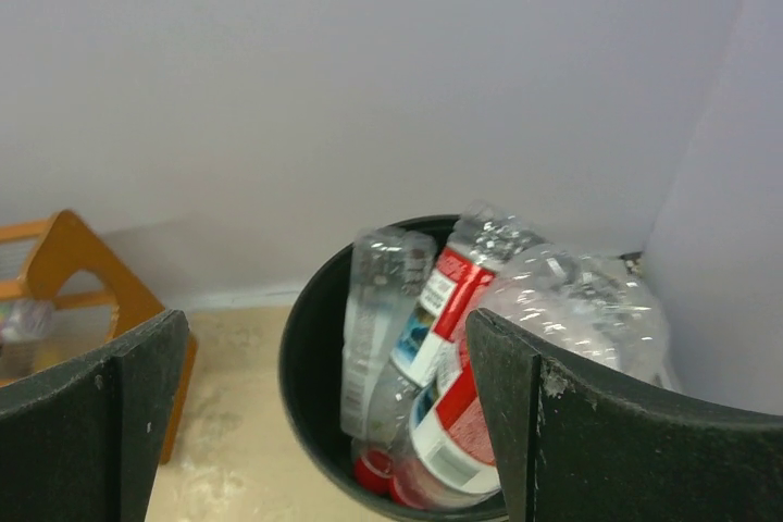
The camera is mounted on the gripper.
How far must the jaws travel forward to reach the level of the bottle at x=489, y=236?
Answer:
0.114 meters
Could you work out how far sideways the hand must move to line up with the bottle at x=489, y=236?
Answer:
0.100 meters right
